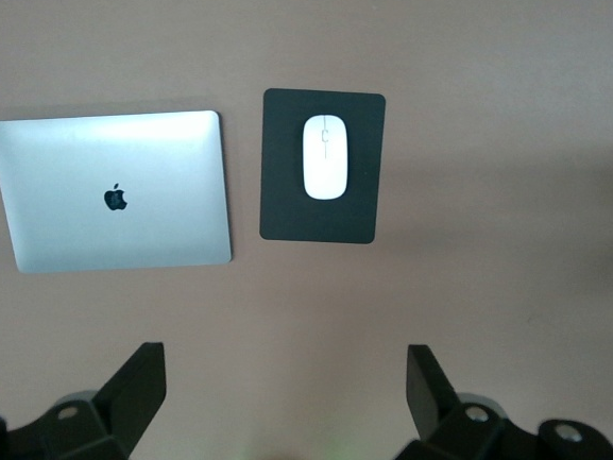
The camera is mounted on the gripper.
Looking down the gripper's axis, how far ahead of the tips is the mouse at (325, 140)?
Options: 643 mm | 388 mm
388 mm
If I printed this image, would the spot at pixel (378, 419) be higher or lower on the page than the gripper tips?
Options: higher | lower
lower
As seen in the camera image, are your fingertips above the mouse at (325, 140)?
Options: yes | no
no
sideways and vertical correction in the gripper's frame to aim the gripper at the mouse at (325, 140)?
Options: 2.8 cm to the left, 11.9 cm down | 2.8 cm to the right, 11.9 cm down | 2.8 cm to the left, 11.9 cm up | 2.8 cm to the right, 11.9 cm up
2.8 cm to the right, 11.9 cm up
